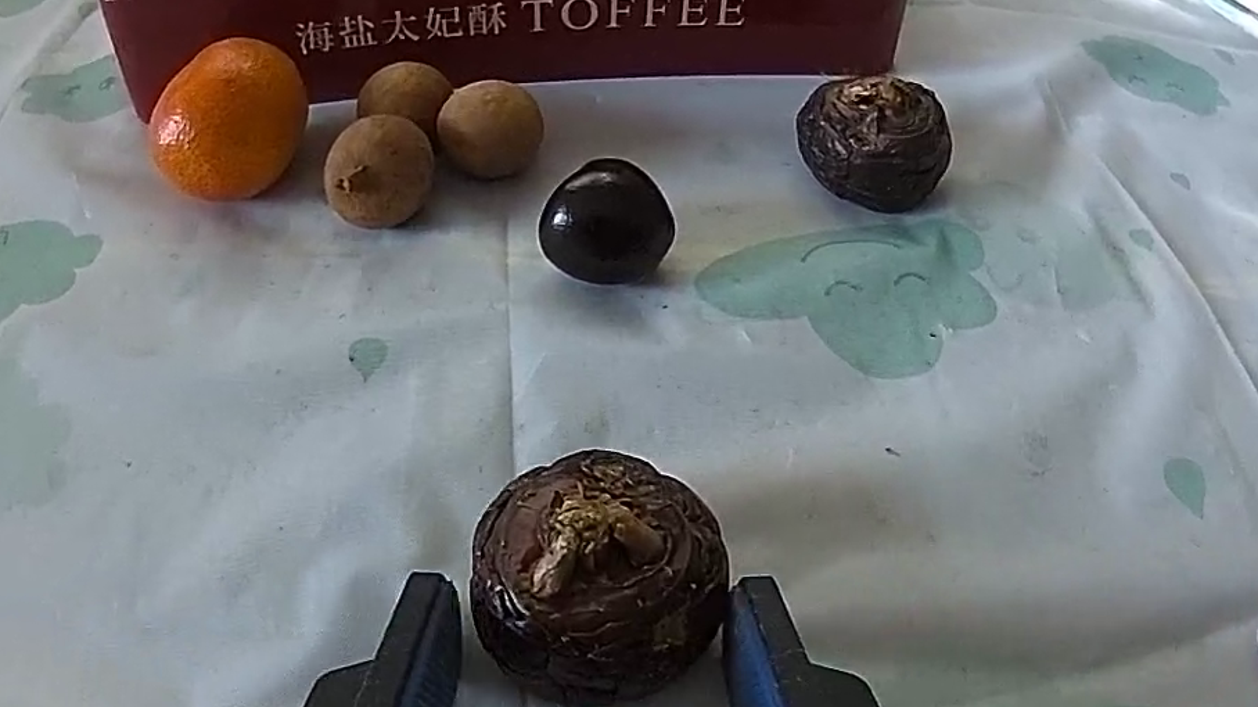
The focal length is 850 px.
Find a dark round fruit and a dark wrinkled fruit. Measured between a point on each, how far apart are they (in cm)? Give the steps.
Dark round fruit: pixel (606, 239), depth ≈ 16.3 cm
Dark wrinkled fruit: pixel (601, 578), depth ≈ 11.0 cm
Gap across the image ≈ 5.3 cm
Depth gap = 16.3 − 11.0 = 5.3 cm
Total distance = √(gap across the image² + depth gap²) = √(5.3² + 5.3²) = 7.5 cm
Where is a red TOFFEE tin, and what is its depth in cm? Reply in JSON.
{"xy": [509, 14], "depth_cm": 21.1}
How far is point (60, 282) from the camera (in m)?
0.177
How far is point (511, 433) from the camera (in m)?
0.151
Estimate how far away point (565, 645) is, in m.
0.108
